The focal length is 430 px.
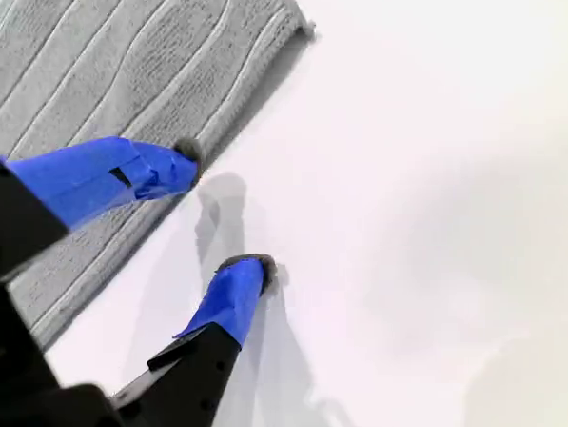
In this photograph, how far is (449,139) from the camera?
140 mm

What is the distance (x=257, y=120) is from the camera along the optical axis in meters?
0.174

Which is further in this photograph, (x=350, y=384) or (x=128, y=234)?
(x=128, y=234)

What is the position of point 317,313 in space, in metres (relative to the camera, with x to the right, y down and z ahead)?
(0.012, 0.035, 0.150)

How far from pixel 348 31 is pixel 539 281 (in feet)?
0.354

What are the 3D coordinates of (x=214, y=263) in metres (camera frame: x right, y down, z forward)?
(-0.027, 0.020, 0.170)

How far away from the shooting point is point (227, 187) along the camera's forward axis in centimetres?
17.3

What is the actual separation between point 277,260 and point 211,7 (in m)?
0.108

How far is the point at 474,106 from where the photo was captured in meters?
0.138

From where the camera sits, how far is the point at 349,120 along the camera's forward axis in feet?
0.512

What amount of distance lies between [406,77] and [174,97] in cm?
9.6

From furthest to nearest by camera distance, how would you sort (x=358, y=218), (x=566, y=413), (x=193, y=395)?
(x=358, y=218) → (x=566, y=413) → (x=193, y=395)

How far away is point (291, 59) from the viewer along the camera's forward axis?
17.2 centimetres

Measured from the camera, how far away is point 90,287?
0.196 meters

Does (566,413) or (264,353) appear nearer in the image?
(566,413)

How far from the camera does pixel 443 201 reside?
5.42 inches

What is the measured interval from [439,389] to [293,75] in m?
0.122

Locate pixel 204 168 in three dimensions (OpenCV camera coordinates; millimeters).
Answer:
(-34, -19, 181)

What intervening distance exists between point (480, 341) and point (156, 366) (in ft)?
0.303

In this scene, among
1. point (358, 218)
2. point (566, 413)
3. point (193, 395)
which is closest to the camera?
point (193, 395)

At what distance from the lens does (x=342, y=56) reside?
0.162m

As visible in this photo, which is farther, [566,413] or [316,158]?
[316,158]

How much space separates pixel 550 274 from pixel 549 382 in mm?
30
